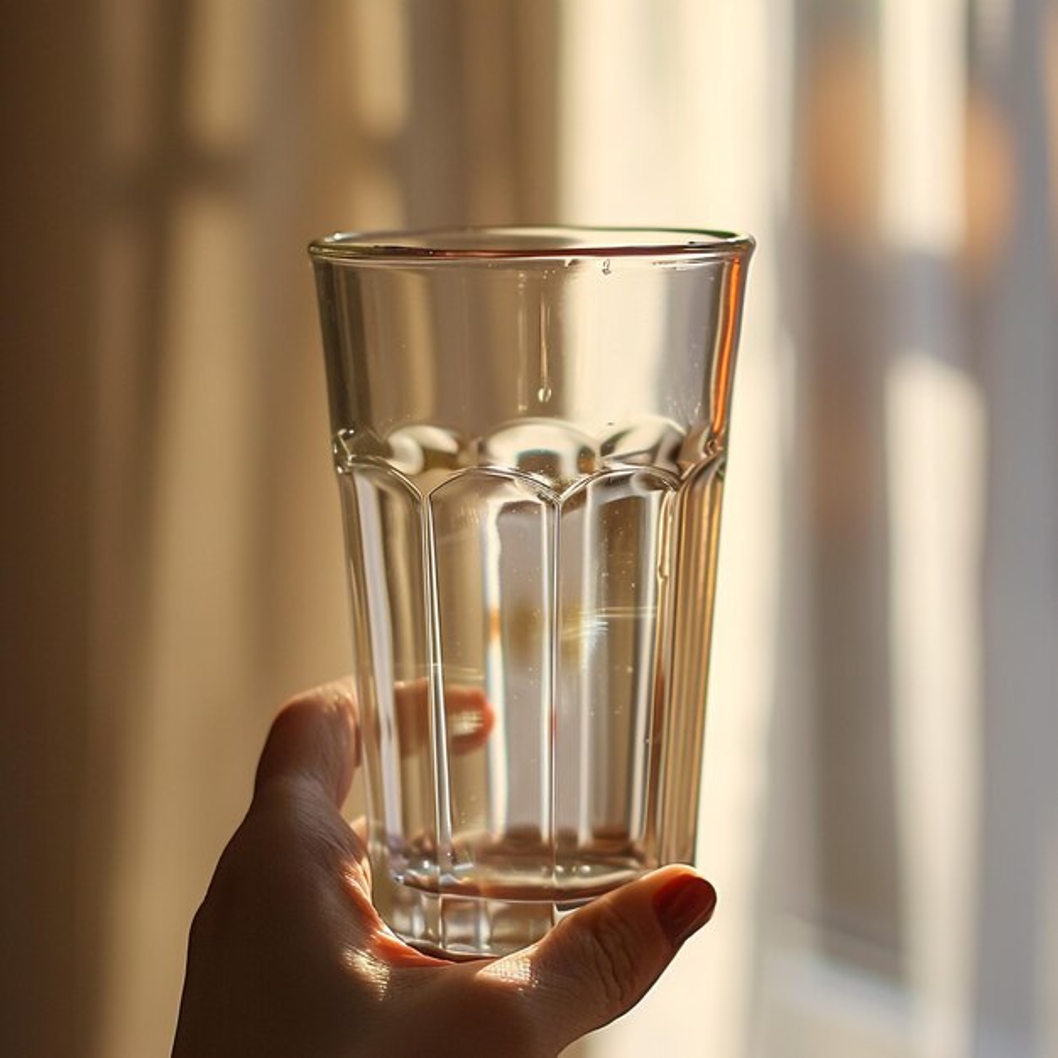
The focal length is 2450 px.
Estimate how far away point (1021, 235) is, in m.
0.62
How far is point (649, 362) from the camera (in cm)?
45.4
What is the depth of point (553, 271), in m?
0.44
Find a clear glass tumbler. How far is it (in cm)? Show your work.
Location: (529, 558)
Edges: (514, 948), (539, 229)
Apparent span = √((539 − 514)² + (948 − 229)²) = 719 px
Physical span ≈ 13.9 cm
Depth = focal length × physical span ÷ apparent span = 2450 × 13.9 ÷ 719 = 47.4 cm
